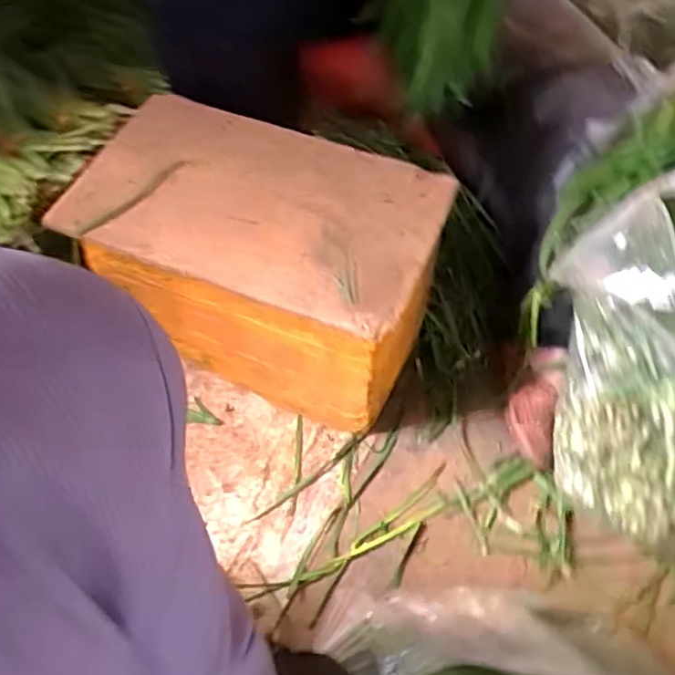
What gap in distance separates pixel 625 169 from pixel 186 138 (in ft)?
1.95

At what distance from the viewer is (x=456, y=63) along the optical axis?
0.93 metres

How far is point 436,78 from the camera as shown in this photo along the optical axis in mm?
917

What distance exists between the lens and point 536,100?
969 millimetres

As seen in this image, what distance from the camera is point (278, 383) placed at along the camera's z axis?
0.98 meters

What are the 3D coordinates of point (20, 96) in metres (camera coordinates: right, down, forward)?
(-0.503, -0.383, 1.023)

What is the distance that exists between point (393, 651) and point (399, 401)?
426 mm

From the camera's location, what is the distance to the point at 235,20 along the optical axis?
1.15 meters

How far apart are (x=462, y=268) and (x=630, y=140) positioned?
307 mm

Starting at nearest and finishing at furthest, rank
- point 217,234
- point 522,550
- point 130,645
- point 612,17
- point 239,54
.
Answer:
point 130,645
point 217,234
point 522,550
point 612,17
point 239,54

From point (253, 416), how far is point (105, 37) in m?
0.70

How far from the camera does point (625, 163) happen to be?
873 mm

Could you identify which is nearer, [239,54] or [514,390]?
[514,390]

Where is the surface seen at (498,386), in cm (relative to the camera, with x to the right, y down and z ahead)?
(25.3, 7.7, 101.4)

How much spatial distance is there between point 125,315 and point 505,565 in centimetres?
77.8

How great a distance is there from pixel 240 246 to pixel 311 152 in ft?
0.58

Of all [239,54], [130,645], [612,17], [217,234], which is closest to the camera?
[130,645]

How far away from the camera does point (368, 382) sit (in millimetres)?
856

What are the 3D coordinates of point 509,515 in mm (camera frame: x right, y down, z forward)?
(252, 261, 944)

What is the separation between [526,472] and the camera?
0.97 metres

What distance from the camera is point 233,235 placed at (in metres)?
0.82

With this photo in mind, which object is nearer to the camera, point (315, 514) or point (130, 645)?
point (130, 645)

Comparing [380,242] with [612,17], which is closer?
[380,242]
